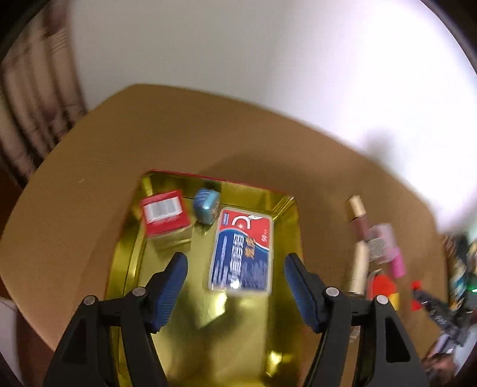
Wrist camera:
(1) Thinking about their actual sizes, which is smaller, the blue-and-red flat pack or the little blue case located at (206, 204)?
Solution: the little blue case
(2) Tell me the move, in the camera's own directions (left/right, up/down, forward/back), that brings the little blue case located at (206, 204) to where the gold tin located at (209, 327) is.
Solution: right by 0.3 centimetres; down by 13.7 centimetres; back by 3.2 centimetres
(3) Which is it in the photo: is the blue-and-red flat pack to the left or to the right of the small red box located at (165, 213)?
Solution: right
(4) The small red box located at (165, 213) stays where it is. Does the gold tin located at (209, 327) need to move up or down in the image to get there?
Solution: up
